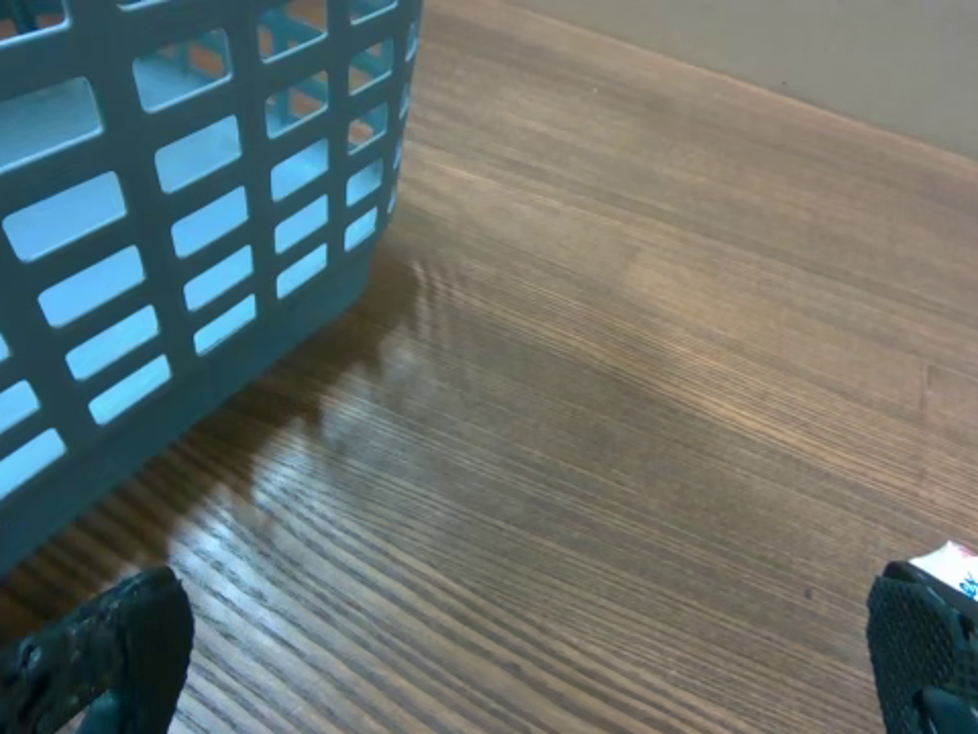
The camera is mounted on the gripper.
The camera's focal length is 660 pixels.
### What 3D move, in the hand's own frame, puts the fingertips on the basket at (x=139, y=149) in cm? Round it.
I'd say 9 centimetres to the left, 5 centimetres up and 9 centimetres forward.

